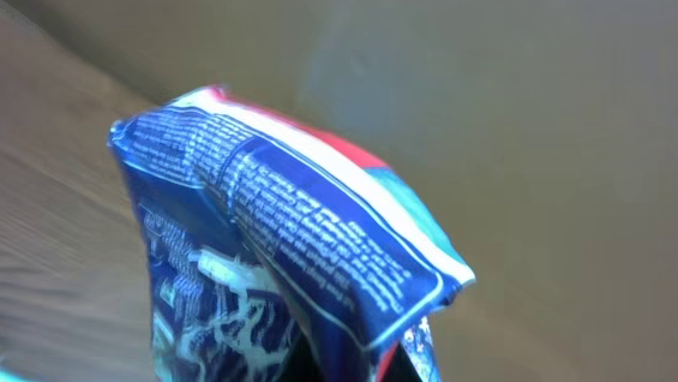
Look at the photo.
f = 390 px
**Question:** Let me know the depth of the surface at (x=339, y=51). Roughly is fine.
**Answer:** Depth: 0.39 m.

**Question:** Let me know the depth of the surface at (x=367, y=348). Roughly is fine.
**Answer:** Depth: 0.06 m.

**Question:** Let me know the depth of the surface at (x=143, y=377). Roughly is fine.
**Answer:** Depth: 0.38 m.

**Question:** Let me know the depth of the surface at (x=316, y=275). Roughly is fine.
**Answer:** Depth: 0.07 m.

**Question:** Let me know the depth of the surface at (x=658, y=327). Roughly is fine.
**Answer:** Depth: 0.50 m.

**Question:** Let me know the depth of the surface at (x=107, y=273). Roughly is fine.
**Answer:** Depth: 0.42 m.

